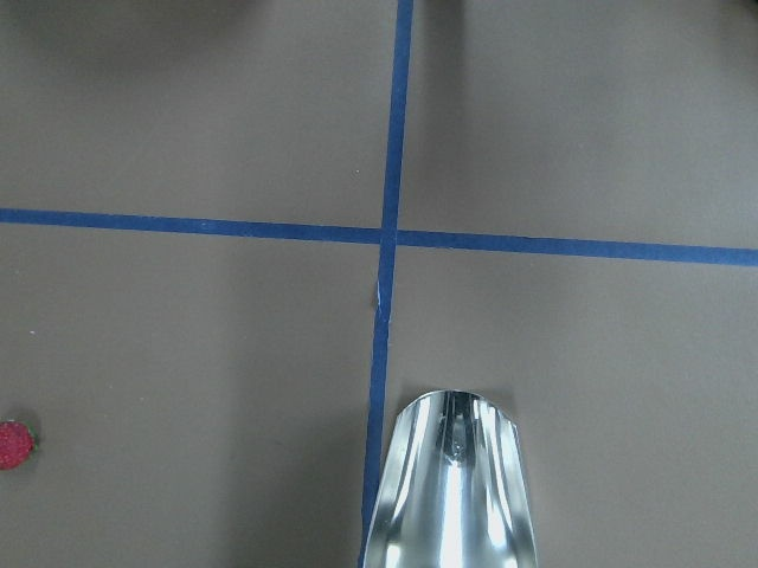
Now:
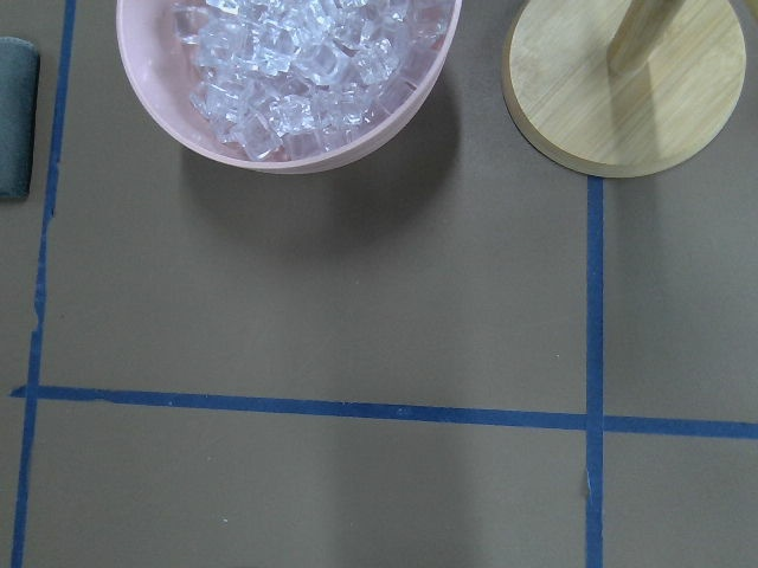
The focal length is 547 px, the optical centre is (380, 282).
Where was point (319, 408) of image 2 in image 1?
[125, 223]
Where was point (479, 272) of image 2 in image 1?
[287, 87]
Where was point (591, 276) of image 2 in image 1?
[395, 92]
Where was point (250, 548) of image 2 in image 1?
[56, 358]
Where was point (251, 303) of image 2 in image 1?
[62, 117]
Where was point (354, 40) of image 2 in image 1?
out of view
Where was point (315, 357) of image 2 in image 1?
[123, 172]
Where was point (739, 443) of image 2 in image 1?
[521, 256]
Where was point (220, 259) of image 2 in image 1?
[32, 72]
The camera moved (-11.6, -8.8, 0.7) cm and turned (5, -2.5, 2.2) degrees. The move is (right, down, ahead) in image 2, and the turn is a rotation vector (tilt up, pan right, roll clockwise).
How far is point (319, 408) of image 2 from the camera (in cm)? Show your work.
Same point in image 1: (125, 223)
Lens distortion: small
With the camera's turn undone = (125, 223) rotated by (-5, 2.5, -2.2) degrees = (154, 281)
Parallax in x = 154 - 319 = -165 px
Pixels from centre = 154 - 380 = -226 px
Depth = (focal length * move right - pixels from centre * move ahead) / parallax = (547 * (-11.6) - (-226) * 0.7) / (-165) = (-6345.2 - (-158.2)) / (-165) = -6187 / (-165) = 37.5 cm
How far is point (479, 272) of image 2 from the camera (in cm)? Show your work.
Same point in image 1: (287, 87)
Lens distortion: small
With the camera's turn undone = (287, 87) rotated by (-5, 2.5, -2.2) degrees = (307, 143)
Parallax in x = 307 - 479 = -172 px
Pixels from centre = 307 - 380 = -73 px
Depth = (focal length * move right - pixels from centre * move ahead) / parallax = (547 * (-11.6) - (-73) * 0.7) / (-172) = (-6345.2 - (-51.1)) / (-172) = -6294.1 / (-172) = 36.6 cm
